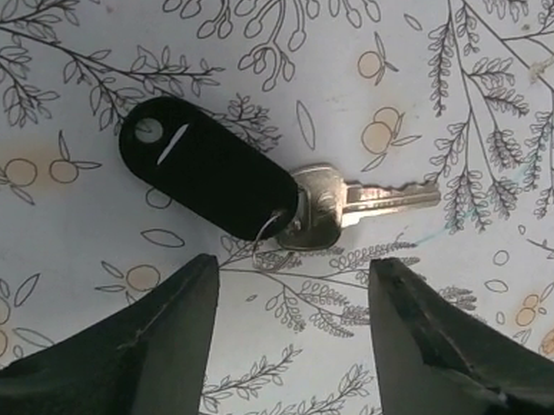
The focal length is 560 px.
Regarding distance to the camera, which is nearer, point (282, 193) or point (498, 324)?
point (282, 193)

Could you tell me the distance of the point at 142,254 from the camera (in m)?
0.144

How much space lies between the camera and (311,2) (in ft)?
0.433

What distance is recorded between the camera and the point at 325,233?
15.6 cm

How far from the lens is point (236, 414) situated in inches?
6.87

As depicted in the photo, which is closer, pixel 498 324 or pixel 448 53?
pixel 448 53

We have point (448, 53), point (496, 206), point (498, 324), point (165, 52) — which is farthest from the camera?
point (498, 324)

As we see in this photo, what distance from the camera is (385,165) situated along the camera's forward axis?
0.513 ft

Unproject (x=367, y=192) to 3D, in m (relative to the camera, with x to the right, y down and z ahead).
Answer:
(0.026, -0.004, 0.157)

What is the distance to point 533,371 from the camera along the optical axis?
0.242ft

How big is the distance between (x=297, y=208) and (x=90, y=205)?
5.1cm

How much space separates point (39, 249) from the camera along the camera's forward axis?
0.444 feet

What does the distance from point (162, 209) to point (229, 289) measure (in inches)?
1.23

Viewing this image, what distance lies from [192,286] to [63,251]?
0.129 feet

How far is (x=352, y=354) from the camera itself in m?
0.180

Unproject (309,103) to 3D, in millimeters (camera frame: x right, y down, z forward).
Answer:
(9, -27, 142)

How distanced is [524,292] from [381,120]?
0.305ft

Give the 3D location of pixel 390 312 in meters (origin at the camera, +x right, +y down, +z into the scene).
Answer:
(0.024, 0.022, 0.118)

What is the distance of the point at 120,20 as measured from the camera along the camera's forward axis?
0.121 meters

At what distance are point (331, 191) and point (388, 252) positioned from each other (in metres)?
0.031

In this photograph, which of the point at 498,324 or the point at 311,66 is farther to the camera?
the point at 498,324

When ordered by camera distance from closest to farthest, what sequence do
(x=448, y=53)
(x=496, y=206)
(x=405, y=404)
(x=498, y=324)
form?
(x=405, y=404) < (x=448, y=53) < (x=496, y=206) < (x=498, y=324)

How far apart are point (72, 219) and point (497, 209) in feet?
0.416
